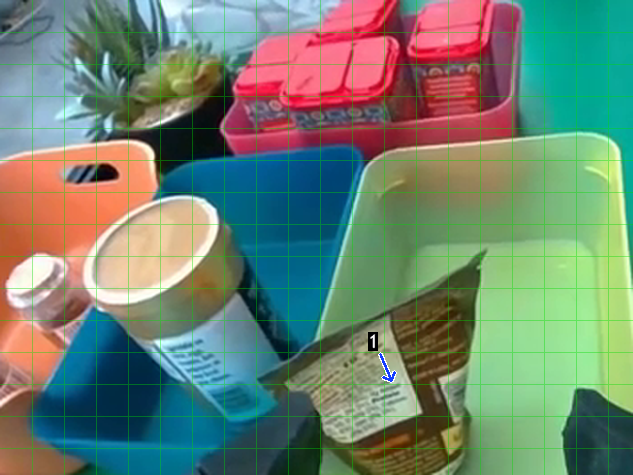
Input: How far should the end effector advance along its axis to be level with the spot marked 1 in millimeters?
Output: Roughly 109 millimetres ahead of the tips.
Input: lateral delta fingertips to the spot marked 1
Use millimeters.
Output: 9 millimetres left, roughly.
